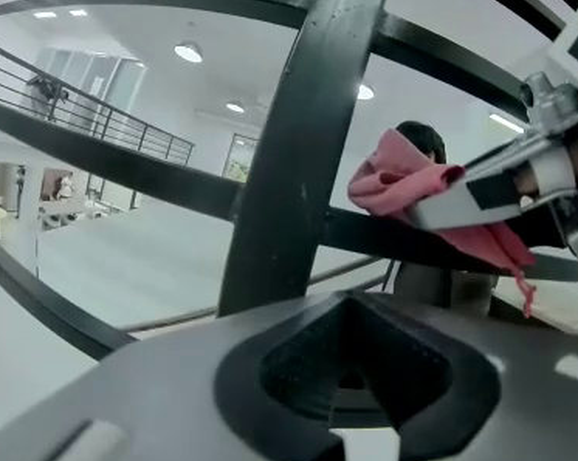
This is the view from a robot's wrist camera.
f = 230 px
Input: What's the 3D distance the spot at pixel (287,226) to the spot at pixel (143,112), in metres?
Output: The direct distance between the spot at pixel (287,226) and the spot at pixel (143,112) works out to 6.239m.
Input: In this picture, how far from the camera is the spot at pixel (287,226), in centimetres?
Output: From the viewpoint of this photo, the spot at pixel (287,226) is 15.5cm away.
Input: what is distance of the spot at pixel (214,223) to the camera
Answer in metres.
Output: Measured from the camera, the spot at pixel (214,223) is 1.589m away.
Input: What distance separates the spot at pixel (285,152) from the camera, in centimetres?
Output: Relative to the camera, the spot at pixel (285,152) sits at a depth of 14.4cm.
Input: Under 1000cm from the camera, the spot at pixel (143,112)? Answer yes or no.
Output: yes
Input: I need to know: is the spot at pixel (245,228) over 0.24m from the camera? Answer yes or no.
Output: no
